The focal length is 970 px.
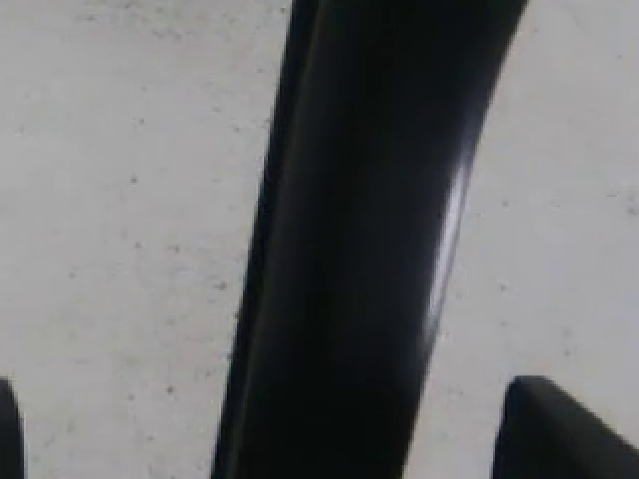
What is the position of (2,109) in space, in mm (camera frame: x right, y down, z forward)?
(-53, -22, 160)

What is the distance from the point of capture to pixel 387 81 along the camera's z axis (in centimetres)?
9.3

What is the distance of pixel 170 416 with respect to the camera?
17.7 cm

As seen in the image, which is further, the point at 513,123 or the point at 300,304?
the point at 513,123

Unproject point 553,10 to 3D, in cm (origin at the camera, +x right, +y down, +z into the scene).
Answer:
(3.9, -3.9, 16.5)

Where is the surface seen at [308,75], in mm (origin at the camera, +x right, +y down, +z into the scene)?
(-1, -17, 98)

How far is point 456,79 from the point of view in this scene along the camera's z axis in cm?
9.4

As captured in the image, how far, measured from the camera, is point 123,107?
0.532 feet

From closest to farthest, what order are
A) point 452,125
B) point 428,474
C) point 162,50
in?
1. point 452,125
2. point 162,50
3. point 428,474

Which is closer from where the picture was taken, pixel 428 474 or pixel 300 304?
pixel 300 304

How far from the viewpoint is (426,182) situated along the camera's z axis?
0.096 m

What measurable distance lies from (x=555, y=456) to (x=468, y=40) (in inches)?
1.70

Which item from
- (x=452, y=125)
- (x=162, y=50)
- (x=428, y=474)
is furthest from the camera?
(x=428, y=474)

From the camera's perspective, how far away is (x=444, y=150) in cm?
9.5

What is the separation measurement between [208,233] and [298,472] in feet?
0.241

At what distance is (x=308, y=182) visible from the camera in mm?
97

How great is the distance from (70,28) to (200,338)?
5.8cm

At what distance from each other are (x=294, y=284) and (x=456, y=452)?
0.316 ft

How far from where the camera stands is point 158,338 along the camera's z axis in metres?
0.173

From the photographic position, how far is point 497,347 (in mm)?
179

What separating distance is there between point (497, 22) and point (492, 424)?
0.347 feet

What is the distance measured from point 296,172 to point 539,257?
0.290 feet

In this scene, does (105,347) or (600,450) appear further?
(105,347)
